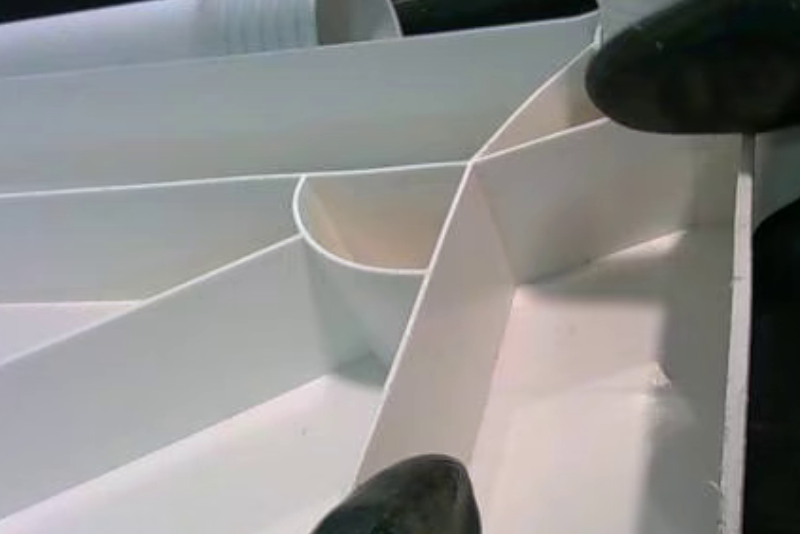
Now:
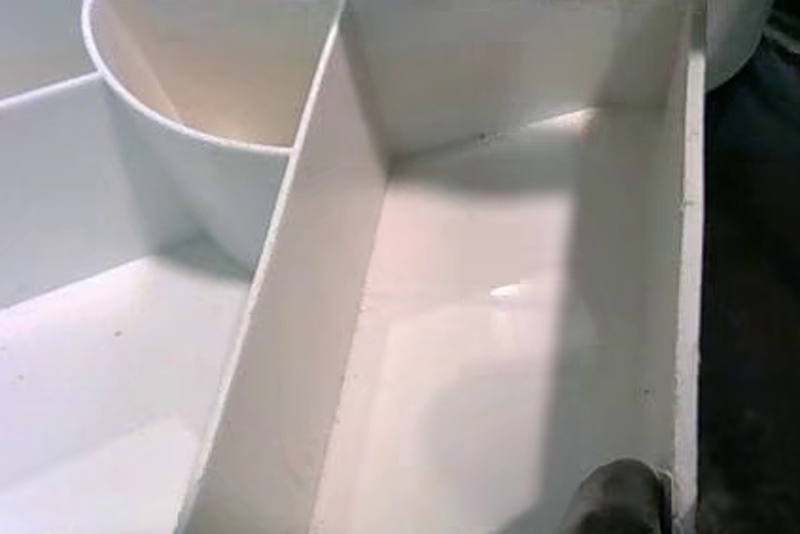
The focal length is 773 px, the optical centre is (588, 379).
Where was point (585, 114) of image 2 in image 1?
[676, 236]
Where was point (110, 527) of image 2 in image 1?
out of view
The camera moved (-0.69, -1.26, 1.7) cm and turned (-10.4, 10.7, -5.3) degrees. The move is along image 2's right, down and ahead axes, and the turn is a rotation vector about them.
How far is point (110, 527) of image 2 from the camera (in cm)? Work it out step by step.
Same point in image 1: out of view, so can't triangulate
Depth: about 14.0 cm
